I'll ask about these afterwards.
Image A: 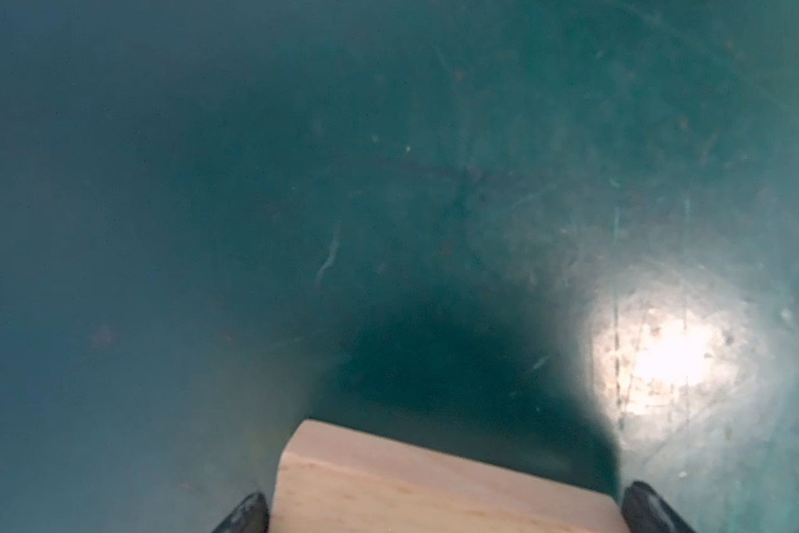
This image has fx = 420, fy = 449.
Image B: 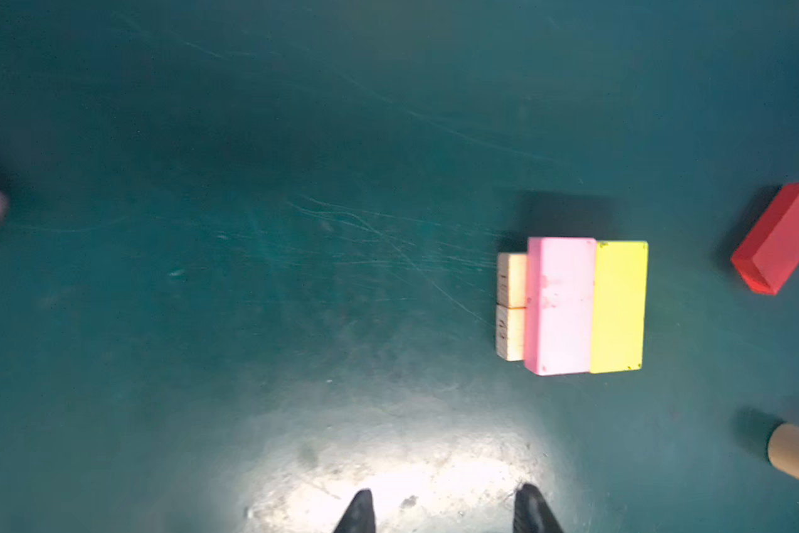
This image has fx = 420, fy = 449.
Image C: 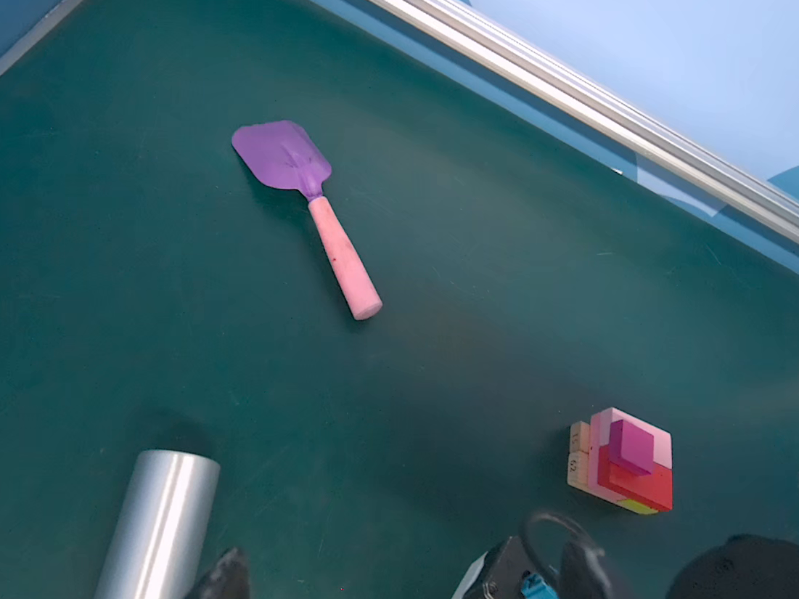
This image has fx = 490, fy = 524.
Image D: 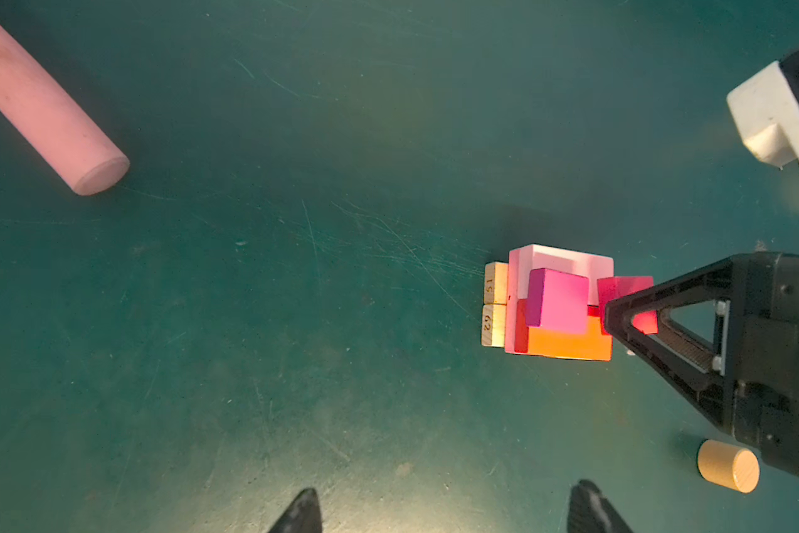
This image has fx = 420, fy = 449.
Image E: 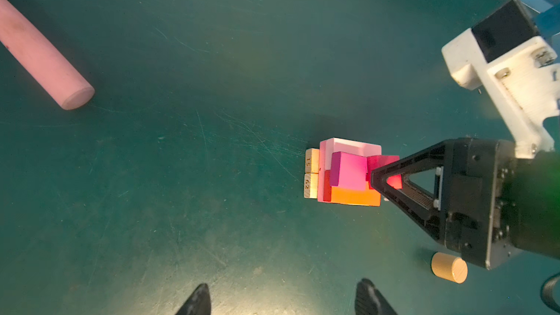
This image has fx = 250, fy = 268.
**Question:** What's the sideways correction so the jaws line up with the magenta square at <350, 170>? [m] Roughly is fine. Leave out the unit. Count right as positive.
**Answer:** 0.06

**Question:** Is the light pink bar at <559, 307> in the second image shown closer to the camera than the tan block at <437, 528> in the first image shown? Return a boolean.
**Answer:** False

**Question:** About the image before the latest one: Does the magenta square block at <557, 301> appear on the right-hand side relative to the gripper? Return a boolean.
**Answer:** True

